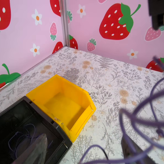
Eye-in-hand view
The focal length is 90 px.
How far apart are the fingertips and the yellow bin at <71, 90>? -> 0.231 m.
